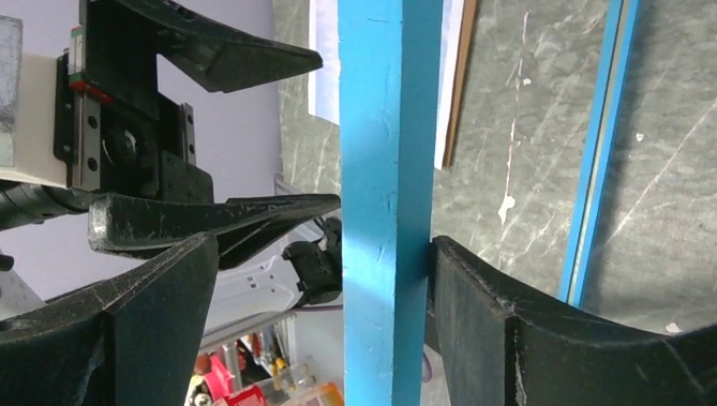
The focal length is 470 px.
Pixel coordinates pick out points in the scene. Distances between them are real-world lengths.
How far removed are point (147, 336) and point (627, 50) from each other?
1.304 ft

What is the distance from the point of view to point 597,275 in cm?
43.7

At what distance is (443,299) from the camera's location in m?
0.122

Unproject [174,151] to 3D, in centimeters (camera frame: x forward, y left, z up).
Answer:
(26.6, 10.8, 3.0)

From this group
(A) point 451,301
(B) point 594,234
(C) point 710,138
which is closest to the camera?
(A) point 451,301

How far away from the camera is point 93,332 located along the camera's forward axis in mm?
73

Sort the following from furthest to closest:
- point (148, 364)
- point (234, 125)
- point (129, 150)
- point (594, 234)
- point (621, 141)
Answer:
point (234, 125)
point (594, 234)
point (621, 141)
point (129, 150)
point (148, 364)

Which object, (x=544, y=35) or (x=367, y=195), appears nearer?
(x=367, y=195)

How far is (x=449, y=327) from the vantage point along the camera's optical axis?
0.116 m

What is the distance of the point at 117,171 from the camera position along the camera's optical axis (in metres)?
0.219

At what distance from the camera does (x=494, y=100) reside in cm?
47.8

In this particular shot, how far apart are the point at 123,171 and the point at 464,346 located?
18.8 cm

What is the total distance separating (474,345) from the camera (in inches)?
3.75

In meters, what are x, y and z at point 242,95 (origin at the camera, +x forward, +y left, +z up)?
(0.832, 0.211, 0.195)

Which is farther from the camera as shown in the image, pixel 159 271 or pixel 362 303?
pixel 362 303

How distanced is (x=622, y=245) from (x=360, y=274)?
0.353m

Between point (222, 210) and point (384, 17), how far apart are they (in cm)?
13.5

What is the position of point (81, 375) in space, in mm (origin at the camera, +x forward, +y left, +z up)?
(69, 42, -26)

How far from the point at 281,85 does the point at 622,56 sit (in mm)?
592

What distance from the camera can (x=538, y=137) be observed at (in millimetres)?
450

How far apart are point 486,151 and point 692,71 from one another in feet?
0.656

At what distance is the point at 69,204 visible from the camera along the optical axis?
0.233 metres

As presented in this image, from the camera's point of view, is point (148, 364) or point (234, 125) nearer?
point (148, 364)
